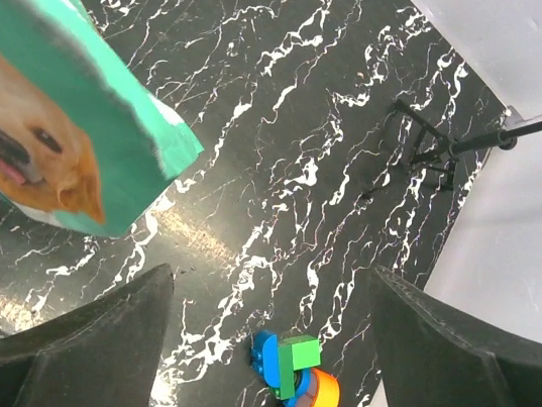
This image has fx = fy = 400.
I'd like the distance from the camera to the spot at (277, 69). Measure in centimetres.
54.4 centimetres

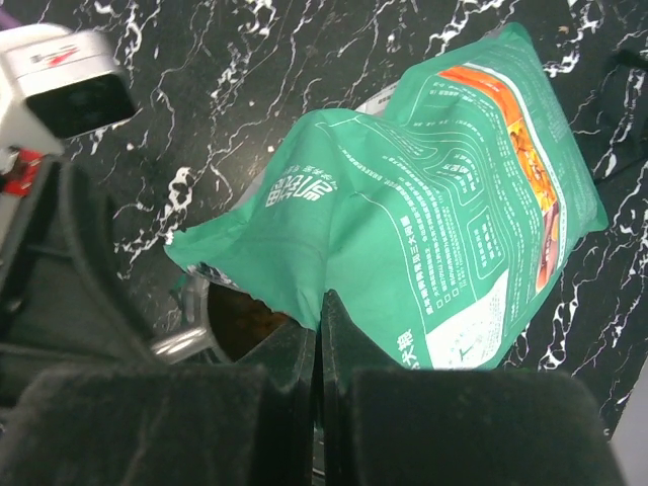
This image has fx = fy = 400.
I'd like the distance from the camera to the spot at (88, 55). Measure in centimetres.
17.2 centimetres

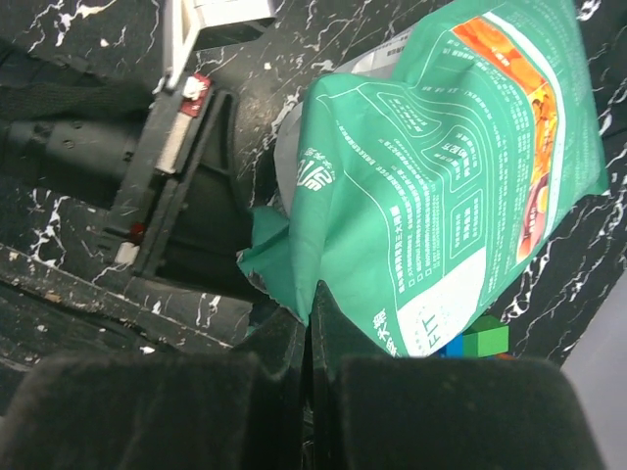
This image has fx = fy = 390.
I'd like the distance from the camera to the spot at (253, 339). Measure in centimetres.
8.9 centimetres

